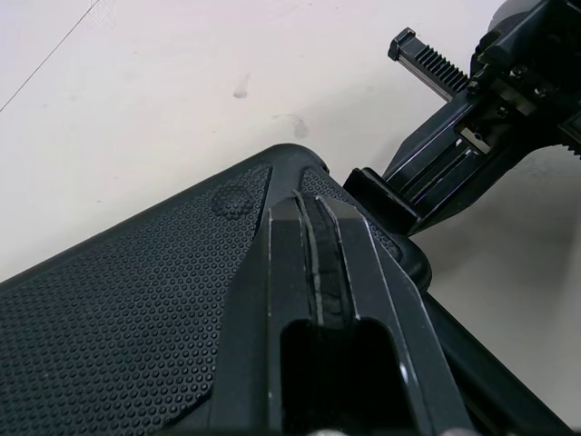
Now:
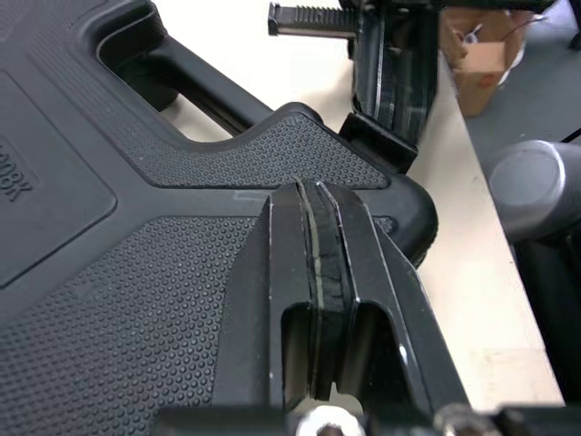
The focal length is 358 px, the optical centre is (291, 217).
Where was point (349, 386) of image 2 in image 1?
on the gripper
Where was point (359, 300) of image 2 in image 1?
on the gripper
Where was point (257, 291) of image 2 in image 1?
on the gripper
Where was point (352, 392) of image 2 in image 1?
on the gripper
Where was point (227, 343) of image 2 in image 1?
on the gripper
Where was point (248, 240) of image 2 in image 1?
on the gripper
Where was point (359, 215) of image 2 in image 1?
on the gripper
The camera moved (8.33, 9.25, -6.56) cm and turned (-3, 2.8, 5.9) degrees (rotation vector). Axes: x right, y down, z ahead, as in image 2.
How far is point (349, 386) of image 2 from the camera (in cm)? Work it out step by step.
In image 1: it moves with the camera, so can't triangulate
Depth ≈ 6.5 cm
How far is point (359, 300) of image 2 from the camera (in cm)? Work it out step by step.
In image 1: it moves with the camera, so can't triangulate
Depth ≈ 5.8 cm
